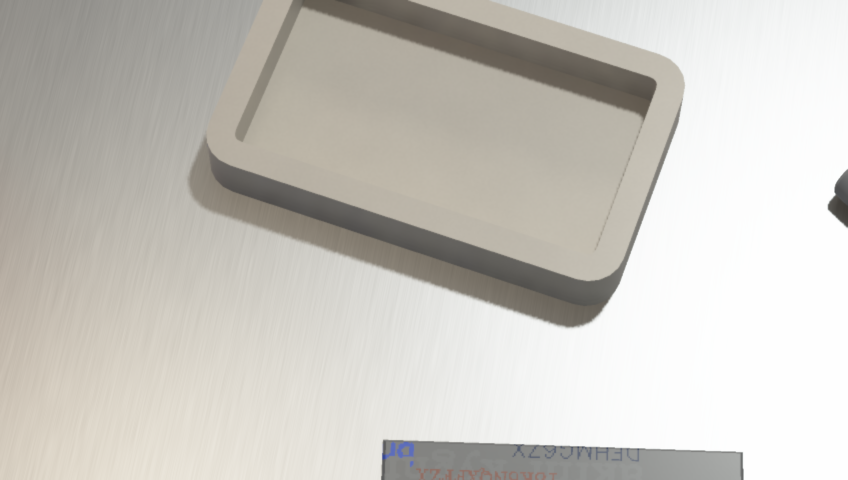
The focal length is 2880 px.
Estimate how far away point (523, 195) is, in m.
0.719
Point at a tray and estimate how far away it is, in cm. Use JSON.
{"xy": [453, 134], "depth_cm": 72.6}
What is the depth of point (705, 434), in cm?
69.5
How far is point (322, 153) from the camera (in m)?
0.724
